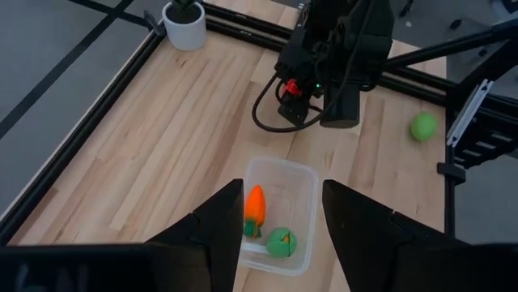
Input: How much approach distance remains between the fingertips and the orange carrot at x=255, y=206?
1) 29.3 centimeters 2) 82.5 centimeters 3) 49.2 centimeters
Output: 1
Input: Left or right: which way must the jaws travel to line up with the orange carrot at x=255, y=206?
1) right 2) left
Output: 2
Input: How much up or down, in gripper terms, separates the jaws' aim from the orange carrot at x=255, y=206?
1) 19.1 centimeters down 2) 19.1 centimeters up
Output: 1
